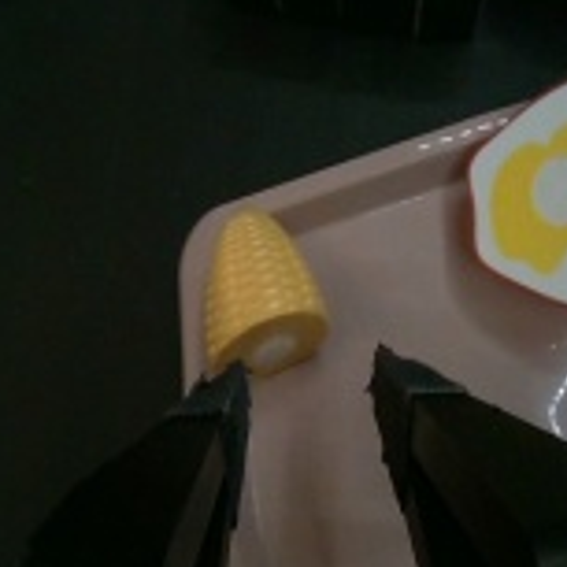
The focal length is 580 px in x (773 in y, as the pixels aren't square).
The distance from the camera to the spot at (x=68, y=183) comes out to 21.8 cm.
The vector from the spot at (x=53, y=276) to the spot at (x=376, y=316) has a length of 11.7 cm.
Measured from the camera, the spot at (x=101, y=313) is 21.0 cm away.
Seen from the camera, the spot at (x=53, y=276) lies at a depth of 21.4 cm.
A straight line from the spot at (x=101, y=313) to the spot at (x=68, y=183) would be 4.0 cm long.
